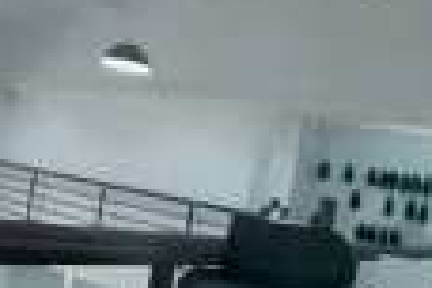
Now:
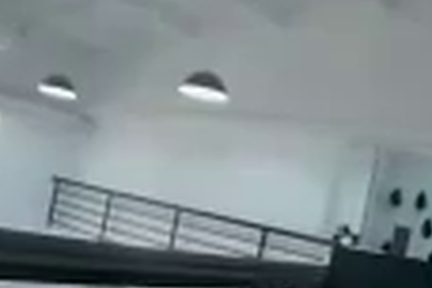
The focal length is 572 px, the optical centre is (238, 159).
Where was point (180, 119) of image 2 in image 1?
[101, 92]
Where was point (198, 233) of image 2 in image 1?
[126, 209]
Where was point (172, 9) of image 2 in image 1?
out of view
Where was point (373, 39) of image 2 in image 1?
[297, 9]
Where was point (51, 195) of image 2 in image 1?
out of view
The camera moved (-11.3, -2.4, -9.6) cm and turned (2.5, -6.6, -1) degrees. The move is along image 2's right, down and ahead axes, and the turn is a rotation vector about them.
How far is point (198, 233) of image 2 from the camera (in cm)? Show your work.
Match in image 1: (126, 209)
Lens distortion: small
Corrected for the turn = (126, 209) rotated by (-2.5, 6.6, 1) degrees = (192, 232)
Disparity in x = 192 - 198 = -6 px, too small to triangulate
Estimated depth: about 639.3 cm
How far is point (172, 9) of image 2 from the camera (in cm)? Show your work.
Match in image 1: out of view, so can't triangulate
Estimated depth: about 646.0 cm
